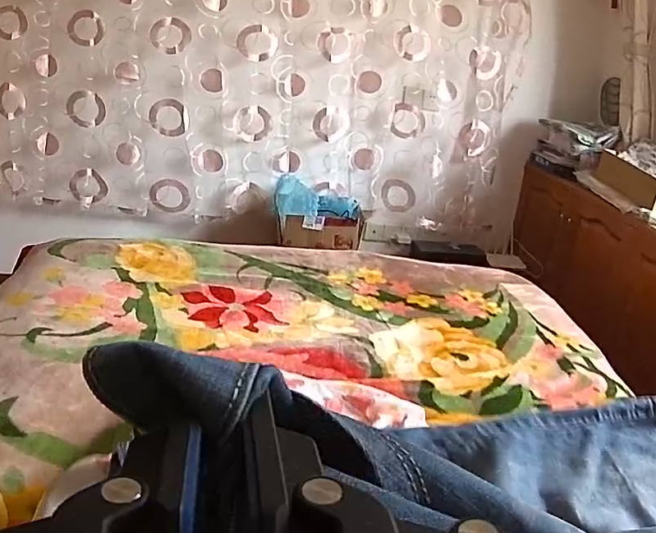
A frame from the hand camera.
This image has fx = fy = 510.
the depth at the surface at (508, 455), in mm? 362
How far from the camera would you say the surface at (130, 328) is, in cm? 88.2
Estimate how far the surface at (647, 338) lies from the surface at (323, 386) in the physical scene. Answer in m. 1.320
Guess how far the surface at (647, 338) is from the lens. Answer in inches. 58.5
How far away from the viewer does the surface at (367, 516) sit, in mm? 71
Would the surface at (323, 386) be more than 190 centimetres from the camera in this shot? No.
